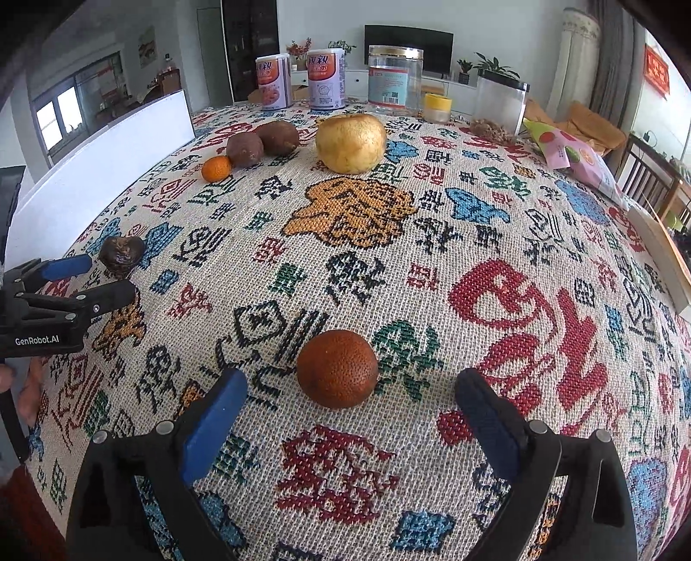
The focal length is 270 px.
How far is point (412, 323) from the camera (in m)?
0.13
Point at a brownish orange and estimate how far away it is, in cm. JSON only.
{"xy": [337, 363], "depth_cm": 9.2}
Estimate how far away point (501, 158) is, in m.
0.27
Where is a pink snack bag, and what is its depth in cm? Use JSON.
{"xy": [553, 139], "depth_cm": 25.3}
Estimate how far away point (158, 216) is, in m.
0.20
